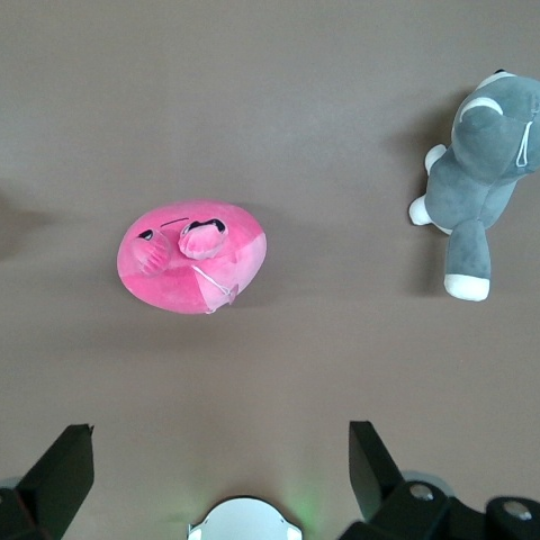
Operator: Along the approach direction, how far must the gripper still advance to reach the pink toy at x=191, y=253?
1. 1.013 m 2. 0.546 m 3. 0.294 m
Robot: 3.
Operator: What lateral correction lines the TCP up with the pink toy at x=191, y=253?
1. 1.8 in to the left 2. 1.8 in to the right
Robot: 1.
